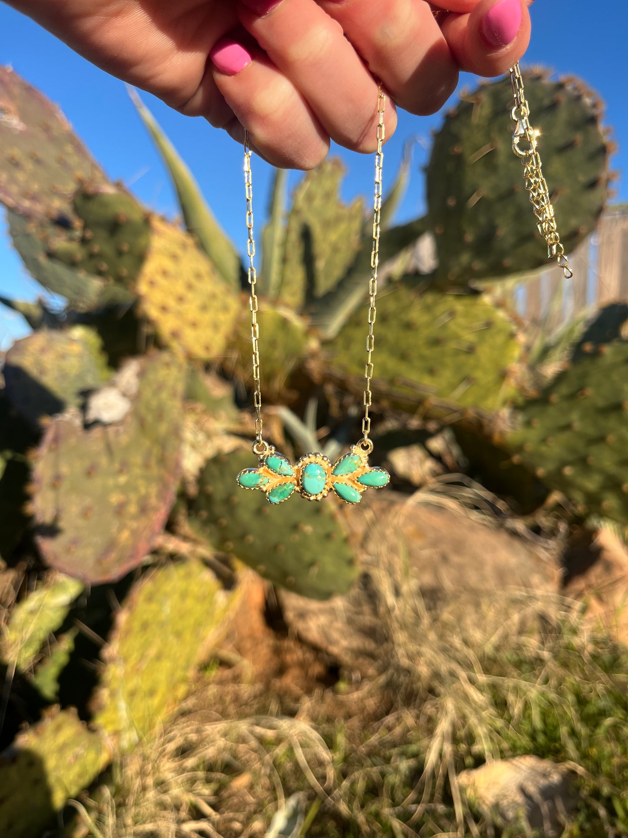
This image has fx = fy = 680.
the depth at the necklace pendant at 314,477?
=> 163 millimeters
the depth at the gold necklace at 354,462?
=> 167 millimeters
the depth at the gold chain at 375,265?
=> 164 millimeters
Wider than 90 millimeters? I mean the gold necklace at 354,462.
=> no
